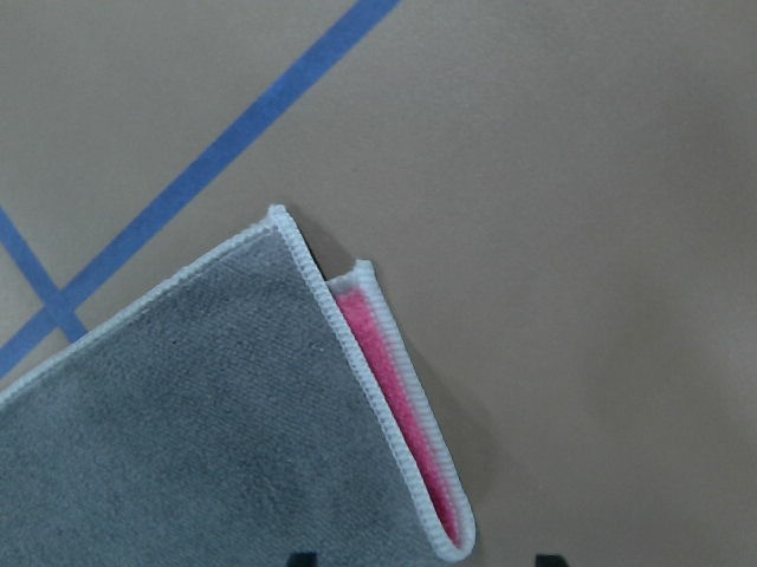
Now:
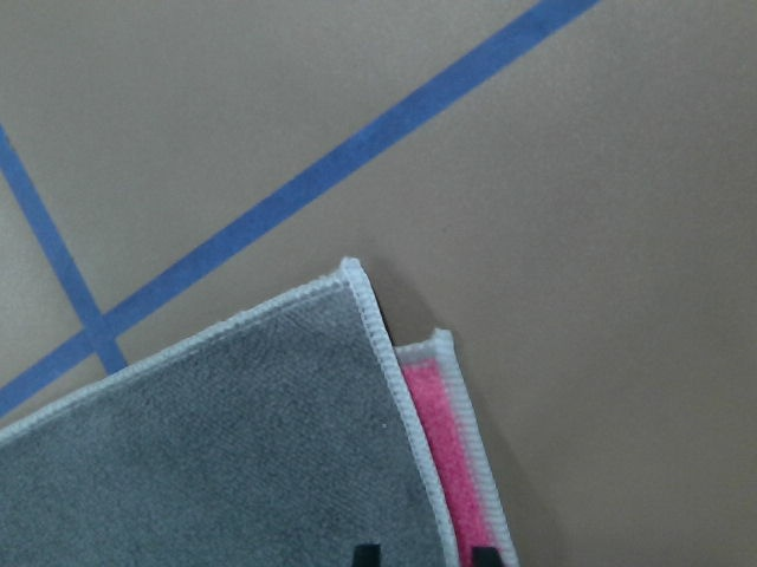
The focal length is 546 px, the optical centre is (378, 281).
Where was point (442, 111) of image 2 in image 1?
[339, 61]
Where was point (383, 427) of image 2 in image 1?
[321, 351]
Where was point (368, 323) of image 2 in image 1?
[298, 258]
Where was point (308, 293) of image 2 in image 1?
[241, 241]
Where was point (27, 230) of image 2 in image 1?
out of view
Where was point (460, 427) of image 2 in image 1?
[388, 345]
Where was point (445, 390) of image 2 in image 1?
[371, 314]
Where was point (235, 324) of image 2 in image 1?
[180, 279]
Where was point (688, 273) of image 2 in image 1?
[568, 180]
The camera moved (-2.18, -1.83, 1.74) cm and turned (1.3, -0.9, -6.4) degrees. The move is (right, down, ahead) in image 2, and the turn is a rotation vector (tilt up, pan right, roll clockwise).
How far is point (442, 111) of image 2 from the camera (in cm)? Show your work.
Same point in image 1: (339, 61)
Lens distortion: small
Corrected for the turn = (339, 61) rotated by (-1.3, 0.9, 6.4) degrees = (372, 73)
Parallax in x = 372 - 442 = -70 px
Pixels from centre = 372 - 378 = -6 px
Depth = (focal length * move right - pixels from centre * move ahead) / parallax = (546 * (-2.18) - (-6) * 1.74) / (-70) = (-1190.28 - (-10.44)) / (-70) = -1179.84 / (-70) = 16.9 cm
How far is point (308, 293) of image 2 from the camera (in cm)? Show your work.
Same point in image 1: (241, 241)
Lens distortion: small
Corrected for the turn = (241, 241) rotated by (-1.3, 0.9, 6.4) degrees = (255, 239)
Parallax in y = 239 - 293 = -54 px
Pixels from centre = 239 - 281 = -42 px
Depth = (focal length * move down - pixels from centre * move ahead) / parallax = (546 * (-1.83) - (-42) * 1.74) / (-54) = (-999.18 - (-73.08)) / (-54) = -926.1 / (-54) = 17.2 cm
